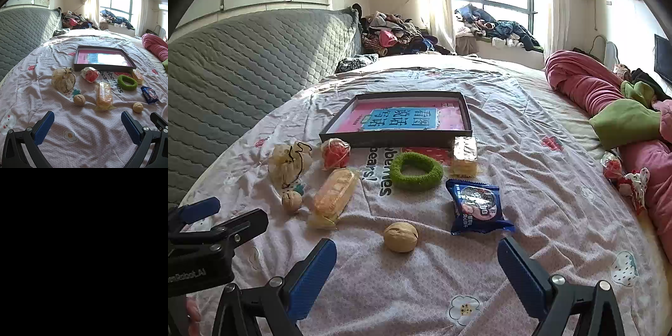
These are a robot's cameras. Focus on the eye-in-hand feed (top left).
The small cracker pack @ column 137, row 76 or the blue snack bag @ column 150, row 95: which one is nearer the camera? blue snack bag
The shallow black box @ column 103, row 69 and the cream scrunchie @ column 63, row 80: which one is nearer to the camera? cream scrunchie
Under 20 cm from the camera, the red wrapped snack @ column 90, row 75? True or false? False
